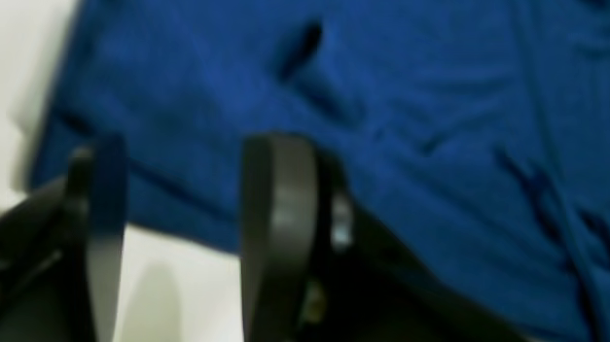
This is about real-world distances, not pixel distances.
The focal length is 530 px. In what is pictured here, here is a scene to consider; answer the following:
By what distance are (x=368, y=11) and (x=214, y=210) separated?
0.14 m

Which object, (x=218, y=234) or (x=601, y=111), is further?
(x=601, y=111)

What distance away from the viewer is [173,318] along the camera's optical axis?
0.18 metres

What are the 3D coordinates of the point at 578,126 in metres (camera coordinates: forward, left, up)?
(0.434, -0.195, 0.031)

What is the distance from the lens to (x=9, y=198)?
0.14 m

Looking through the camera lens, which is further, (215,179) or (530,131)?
(530,131)

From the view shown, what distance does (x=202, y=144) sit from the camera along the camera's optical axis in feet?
0.64

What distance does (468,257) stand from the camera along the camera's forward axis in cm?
29.5

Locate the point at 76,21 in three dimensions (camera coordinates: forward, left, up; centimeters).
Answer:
(16.6, 7.5, 4.9)

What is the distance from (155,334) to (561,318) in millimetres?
274

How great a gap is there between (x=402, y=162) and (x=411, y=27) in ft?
0.26

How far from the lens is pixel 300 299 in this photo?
0.09 metres

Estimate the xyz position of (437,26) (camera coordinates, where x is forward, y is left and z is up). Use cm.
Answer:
(32.0, -7.1, 8.0)

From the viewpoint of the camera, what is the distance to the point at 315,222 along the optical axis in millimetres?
90

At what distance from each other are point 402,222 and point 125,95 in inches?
5.72

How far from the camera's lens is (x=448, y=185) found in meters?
0.29

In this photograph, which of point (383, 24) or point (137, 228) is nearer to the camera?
point (137, 228)

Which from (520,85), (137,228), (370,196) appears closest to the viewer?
(137,228)

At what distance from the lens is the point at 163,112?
18.4 cm

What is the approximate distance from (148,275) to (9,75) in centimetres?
7.9

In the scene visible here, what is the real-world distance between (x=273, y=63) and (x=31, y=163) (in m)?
0.11

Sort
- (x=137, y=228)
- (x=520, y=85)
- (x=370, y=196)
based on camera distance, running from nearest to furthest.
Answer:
1. (x=137, y=228)
2. (x=370, y=196)
3. (x=520, y=85)

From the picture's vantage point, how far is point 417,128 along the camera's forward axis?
0.949 ft
